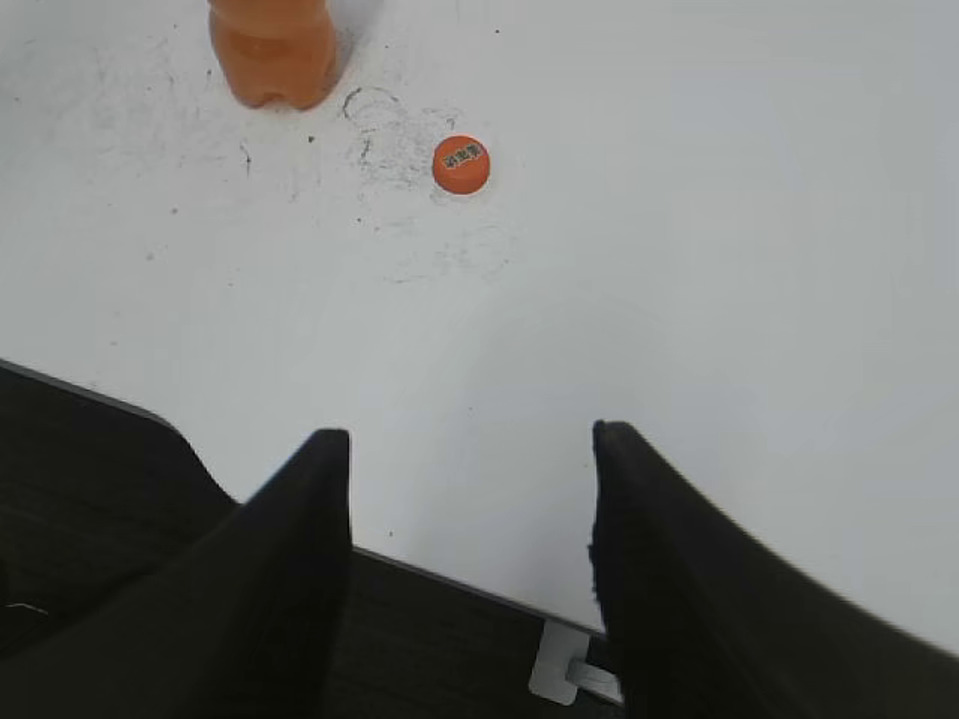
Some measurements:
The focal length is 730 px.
**Width across the cap at x=462, y=164, please.**
Around 2.9 cm across.

**I'd like the distance from the camera to the meinianda bottle at x=273, y=51.**
It's about 34.8 cm away.

**What depth does the camera see the white table at x=749, y=225 at?**
38.4 cm from the camera.

